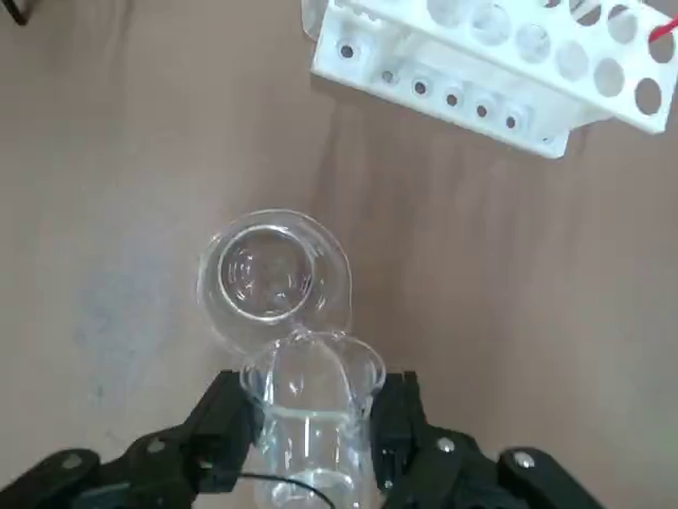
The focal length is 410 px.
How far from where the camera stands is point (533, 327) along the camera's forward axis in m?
0.354

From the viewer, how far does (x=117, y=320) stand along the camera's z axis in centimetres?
27.9

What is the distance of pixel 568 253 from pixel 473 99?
0.159m

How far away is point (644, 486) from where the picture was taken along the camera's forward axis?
388 mm

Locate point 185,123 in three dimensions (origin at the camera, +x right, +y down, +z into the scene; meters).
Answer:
(-0.109, -0.094, 0.284)

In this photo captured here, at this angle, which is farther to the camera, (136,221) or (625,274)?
(625,274)

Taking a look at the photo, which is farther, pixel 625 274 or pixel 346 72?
pixel 625 274

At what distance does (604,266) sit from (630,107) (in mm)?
166

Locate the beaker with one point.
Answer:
[310,459]

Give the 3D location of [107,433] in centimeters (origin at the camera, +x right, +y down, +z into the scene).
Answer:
(-16.2, 12.0, 28.0)

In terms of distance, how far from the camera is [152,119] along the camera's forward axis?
0.917 ft

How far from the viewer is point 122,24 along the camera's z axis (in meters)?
0.273

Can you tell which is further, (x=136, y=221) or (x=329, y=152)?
(x=329, y=152)

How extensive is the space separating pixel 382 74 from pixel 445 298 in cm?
18.1

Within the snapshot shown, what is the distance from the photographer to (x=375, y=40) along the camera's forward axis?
0.304 meters

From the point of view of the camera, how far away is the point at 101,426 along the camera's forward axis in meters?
0.279

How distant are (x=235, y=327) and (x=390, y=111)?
0.201 m

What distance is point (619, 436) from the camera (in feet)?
1.246
